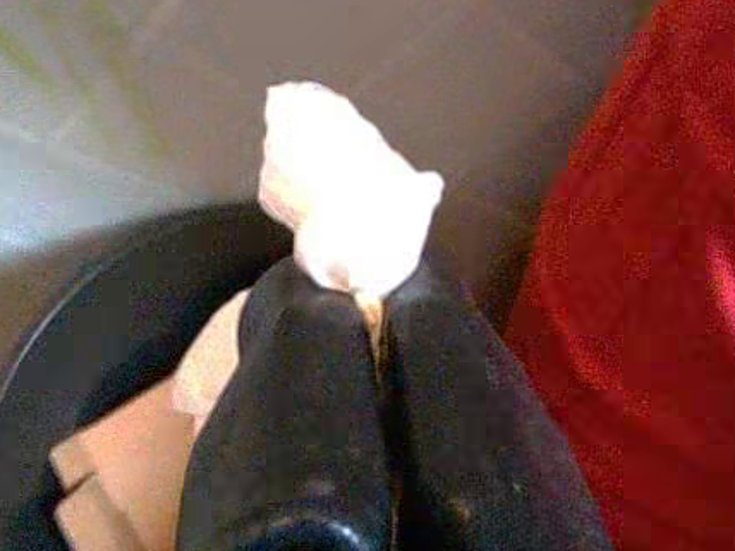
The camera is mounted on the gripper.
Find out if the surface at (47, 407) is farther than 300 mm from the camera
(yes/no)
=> yes
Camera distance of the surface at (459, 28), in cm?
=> 32.4 cm
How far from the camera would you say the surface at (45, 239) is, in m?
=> 0.466 m
